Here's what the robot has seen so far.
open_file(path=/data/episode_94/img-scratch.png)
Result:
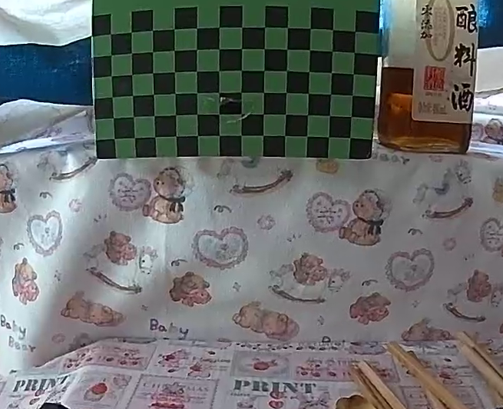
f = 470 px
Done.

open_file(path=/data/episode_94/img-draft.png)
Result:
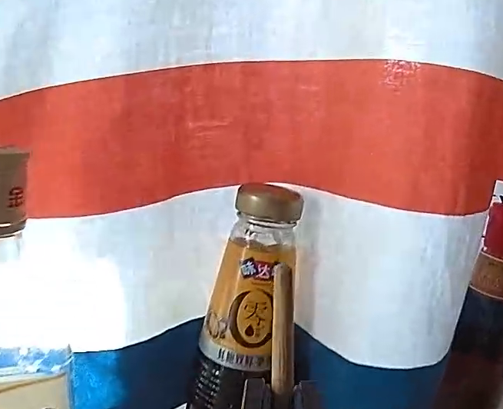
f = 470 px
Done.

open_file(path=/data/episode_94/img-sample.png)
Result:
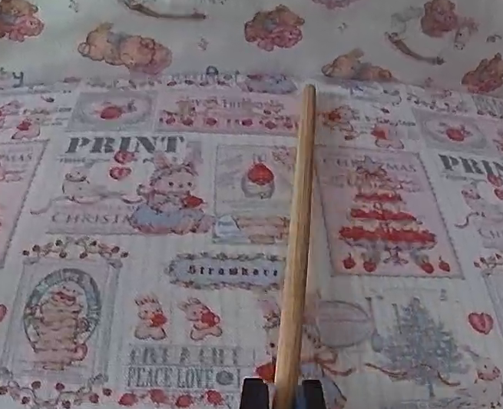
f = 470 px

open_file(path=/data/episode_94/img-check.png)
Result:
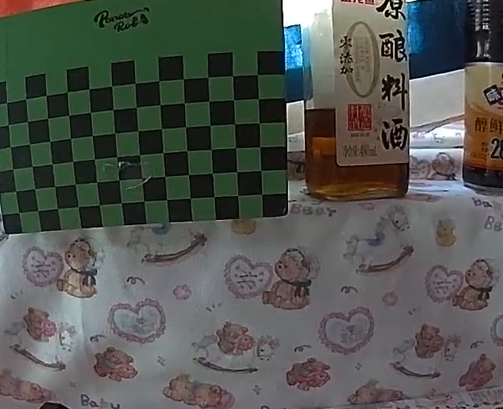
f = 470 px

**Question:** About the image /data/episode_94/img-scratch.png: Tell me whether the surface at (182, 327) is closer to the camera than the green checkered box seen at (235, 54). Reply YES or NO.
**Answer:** NO

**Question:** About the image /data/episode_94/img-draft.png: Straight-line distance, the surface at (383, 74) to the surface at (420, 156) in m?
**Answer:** 0.039 meters

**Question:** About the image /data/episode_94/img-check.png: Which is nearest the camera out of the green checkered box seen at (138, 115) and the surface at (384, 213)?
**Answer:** the green checkered box seen at (138, 115)

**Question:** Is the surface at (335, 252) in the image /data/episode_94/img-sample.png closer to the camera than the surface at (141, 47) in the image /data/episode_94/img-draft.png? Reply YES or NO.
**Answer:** YES

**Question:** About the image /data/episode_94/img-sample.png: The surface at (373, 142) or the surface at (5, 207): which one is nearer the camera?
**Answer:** the surface at (5, 207)

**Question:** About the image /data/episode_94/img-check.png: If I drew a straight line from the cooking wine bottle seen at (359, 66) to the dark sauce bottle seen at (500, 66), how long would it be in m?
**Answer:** 0.123 meters

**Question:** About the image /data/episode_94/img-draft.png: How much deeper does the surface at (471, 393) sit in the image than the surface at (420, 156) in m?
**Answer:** 0.106 meters

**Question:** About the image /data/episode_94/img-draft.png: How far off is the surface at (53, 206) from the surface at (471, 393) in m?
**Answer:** 0.303 meters

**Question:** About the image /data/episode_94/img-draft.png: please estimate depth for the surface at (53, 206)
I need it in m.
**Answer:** 0.215 meters

